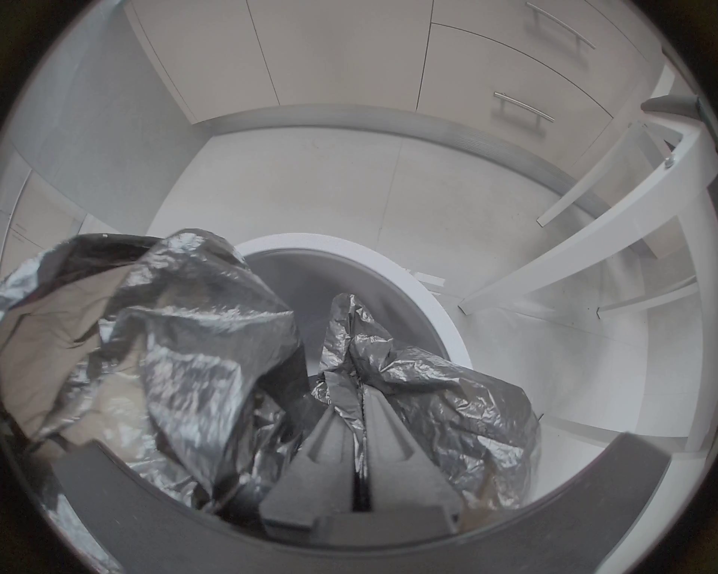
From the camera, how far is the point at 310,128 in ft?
1.676

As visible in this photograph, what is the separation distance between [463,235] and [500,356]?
10.60 inches

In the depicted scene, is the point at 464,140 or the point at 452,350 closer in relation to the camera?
the point at 452,350

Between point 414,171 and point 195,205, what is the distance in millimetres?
641

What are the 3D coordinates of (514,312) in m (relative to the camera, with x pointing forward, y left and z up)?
(0.346, -0.334, -0.055)

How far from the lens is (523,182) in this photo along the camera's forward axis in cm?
43.8

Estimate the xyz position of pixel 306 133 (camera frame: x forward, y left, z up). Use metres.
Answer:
(0.503, 0.170, 0.487)

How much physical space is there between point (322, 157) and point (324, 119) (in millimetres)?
170

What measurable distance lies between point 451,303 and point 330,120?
629 mm

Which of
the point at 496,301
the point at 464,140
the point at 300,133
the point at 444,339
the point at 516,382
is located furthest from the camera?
the point at 300,133

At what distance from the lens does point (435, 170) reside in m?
0.446

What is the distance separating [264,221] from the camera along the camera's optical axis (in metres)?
0.417

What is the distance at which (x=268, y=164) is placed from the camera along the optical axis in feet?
1.545

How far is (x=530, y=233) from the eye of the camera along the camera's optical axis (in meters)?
0.393

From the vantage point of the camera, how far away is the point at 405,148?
46.9 centimetres

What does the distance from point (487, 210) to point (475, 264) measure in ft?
0.538

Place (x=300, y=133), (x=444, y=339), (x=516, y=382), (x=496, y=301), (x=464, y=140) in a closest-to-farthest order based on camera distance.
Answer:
(x=444, y=339), (x=496, y=301), (x=516, y=382), (x=464, y=140), (x=300, y=133)

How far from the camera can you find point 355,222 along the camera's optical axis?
16.05 inches

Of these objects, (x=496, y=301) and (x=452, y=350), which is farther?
(x=496, y=301)

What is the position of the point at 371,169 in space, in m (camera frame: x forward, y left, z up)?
(0.449, -0.032, 0.303)

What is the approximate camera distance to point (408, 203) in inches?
16.44

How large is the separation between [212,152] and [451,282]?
0.893m

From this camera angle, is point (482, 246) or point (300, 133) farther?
point (300, 133)
